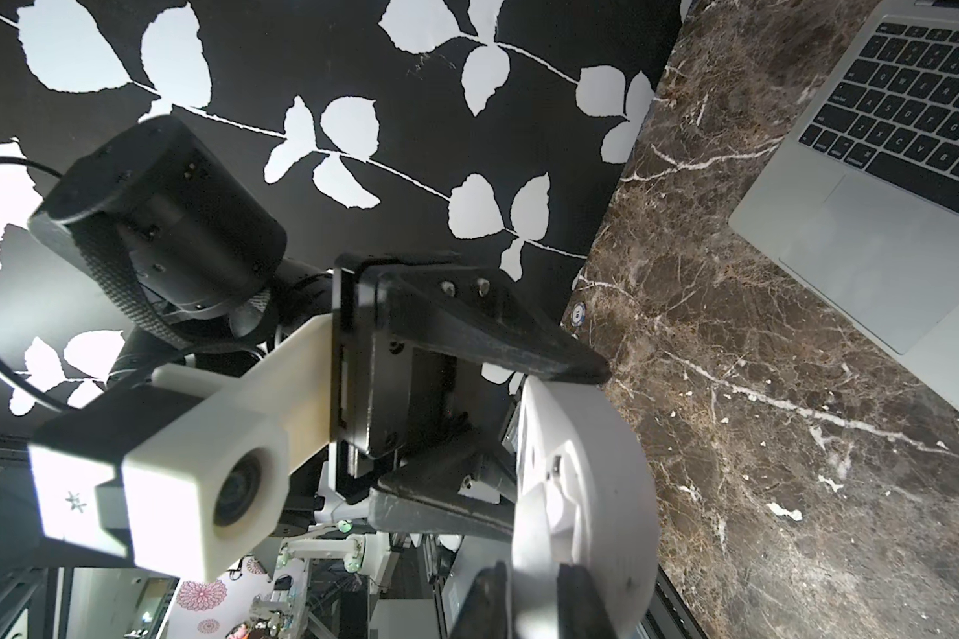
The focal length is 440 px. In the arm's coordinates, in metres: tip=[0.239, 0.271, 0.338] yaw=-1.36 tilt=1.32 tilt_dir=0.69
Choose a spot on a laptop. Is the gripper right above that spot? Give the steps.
Laptop: at (948, 197)
Where the gripper would land: (615, 589)
Gap right in the image ≈ 0.056 m
Gap up in the image ≈ 0.236 m
Image right, in the arm's axes = (cos(yaw), sin(yaw)) = (cos(-1.36), sin(-1.36)) = (0.209, -0.978)
Image up, in the arm's axes = (-sin(yaw), cos(yaw)) = (0.978, 0.209)
Move = gap right × image right + gap up × image up = 0.056 × (0.209, -0.978) + 0.236 × (0.978, 0.209) = (0.243, -0.005) m
Goal = tip + move = (0.239, 0.271) + (0.243, -0.005) = (0.482, 0.266) m
Length of the move = √(0.243² + (-0.005)²) = 0.243 m
Lined up (within 0.02 m)? 0.243 ≥ 0.02, so no
